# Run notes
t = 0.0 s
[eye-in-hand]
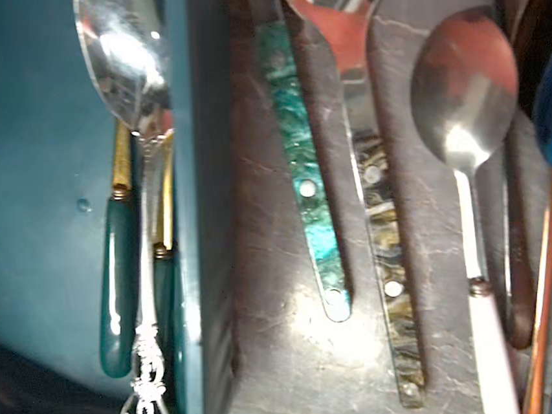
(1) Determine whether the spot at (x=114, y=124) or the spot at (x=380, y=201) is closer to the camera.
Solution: In this photo, of the spot at (x=114, y=124) and the spot at (x=380, y=201), the one closer to the camera is the spot at (x=380, y=201).
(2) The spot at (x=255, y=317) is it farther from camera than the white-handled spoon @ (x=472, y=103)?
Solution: yes
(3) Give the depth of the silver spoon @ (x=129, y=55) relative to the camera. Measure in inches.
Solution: The depth of the silver spoon @ (x=129, y=55) is 6.2 inches.
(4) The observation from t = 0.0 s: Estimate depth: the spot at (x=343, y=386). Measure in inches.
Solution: In camera coordinates, the spot at (x=343, y=386) has a depth of 8.0 inches.
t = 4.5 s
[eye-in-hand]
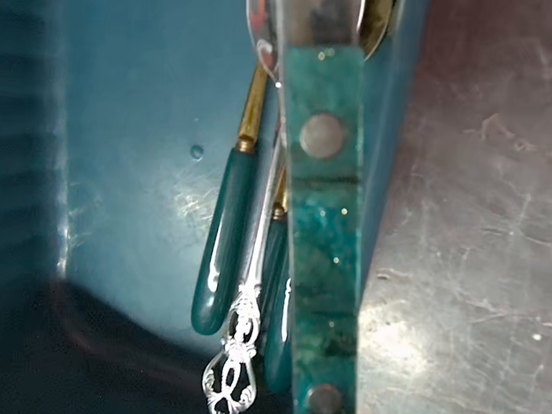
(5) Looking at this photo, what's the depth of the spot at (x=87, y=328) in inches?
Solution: Looking through the camera, the spot at (x=87, y=328) is about 9.1 inches away.
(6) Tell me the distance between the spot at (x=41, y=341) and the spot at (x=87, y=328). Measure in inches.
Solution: The actual distance between the spot at (x=41, y=341) and the spot at (x=87, y=328) is close to 0.8 inches.
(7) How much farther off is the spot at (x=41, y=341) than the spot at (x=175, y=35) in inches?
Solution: The difference in camera distance, the spot at (x=41, y=341) minus the spot at (x=175, y=35), is 1.5 inches.
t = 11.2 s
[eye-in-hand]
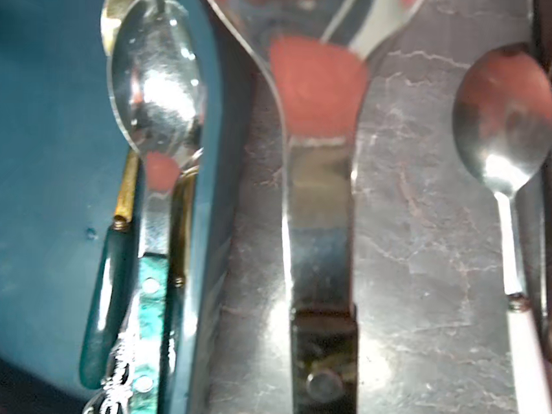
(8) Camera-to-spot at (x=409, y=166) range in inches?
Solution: The camera sees the spot at (x=409, y=166) at a depth of 7.1 inches.
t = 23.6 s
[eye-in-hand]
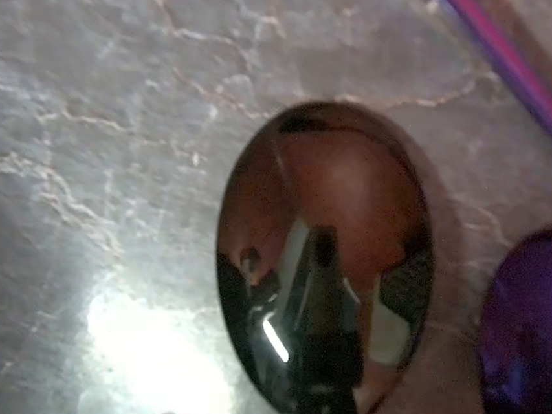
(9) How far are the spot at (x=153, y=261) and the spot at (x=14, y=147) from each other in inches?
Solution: The 3D distance between the spot at (x=153, y=261) and the spot at (x=14, y=147) comes to 1.3 inches.
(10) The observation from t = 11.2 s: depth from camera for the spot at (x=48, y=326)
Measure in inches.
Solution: Measured from the camera, the spot at (x=48, y=326) is 9.6 inches away.
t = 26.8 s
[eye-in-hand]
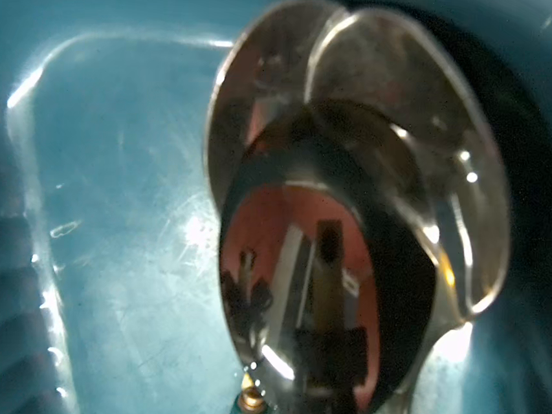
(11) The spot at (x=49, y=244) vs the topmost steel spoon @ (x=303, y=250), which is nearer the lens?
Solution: Between the spot at (x=49, y=244) and the topmost steel spoon @ (x=303, y=250), the one that comes first in depth is the topmost steel spoon @ (x=303, y=250).
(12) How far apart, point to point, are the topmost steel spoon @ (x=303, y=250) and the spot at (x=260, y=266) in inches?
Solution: The real-world distance between the topmost steel spoon @ (x=303, y=250) and the spot at (x=260, y=266) is approximately 0.4 inches.
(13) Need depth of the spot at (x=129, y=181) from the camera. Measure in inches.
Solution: In this image, the depth of the spot at (x=129, y=181) is roughly 4.9 inches.
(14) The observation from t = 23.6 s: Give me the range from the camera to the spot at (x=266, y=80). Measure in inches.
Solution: The spot at (x=266, y=80) lies at roughly 3.2 inches from the camera.
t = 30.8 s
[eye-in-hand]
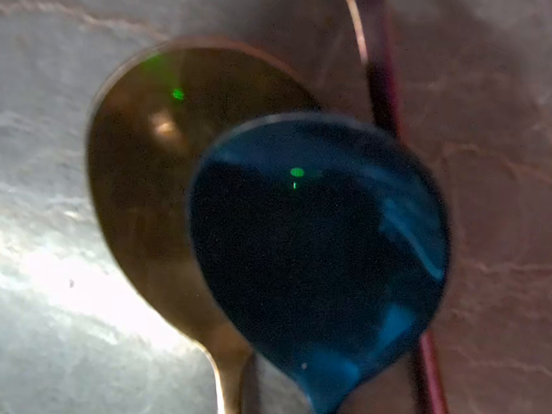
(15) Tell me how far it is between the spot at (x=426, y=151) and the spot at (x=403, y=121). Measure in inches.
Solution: The actual distance between the spot at (x=426, y=151) and the spot at (x=403, y=121) is close to 0.3 inches.
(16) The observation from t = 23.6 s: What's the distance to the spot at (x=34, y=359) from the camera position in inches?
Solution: From where the picture was taken, the spot at (x=34, y=359) is about 4.0 inches away.
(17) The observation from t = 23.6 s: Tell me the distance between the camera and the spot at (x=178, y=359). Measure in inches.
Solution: The distance from the camera to the spot at (x=178, y=359) is 3.8 inches.
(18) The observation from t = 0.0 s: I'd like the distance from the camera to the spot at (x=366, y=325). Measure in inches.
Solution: Seen from the camera, the spot at (x=366, y=325) lies at a depth of 7.6 inches.
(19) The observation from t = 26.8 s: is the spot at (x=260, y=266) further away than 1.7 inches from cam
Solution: yes
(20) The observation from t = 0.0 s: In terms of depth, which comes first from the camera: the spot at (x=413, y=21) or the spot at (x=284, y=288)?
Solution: The nearer to the camera, of the spot at (x=413, y=21) and the spot at (x=284, y=288), is the spot at (x=413, y=21).
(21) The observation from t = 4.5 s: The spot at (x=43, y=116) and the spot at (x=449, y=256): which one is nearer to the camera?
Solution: Comparing how far the spot at (x=43, y=116) and the spot at (x=449, y=256) are from the camera, the nearer is the spot at (x=449, y=256).
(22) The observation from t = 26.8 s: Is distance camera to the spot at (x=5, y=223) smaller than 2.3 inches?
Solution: no
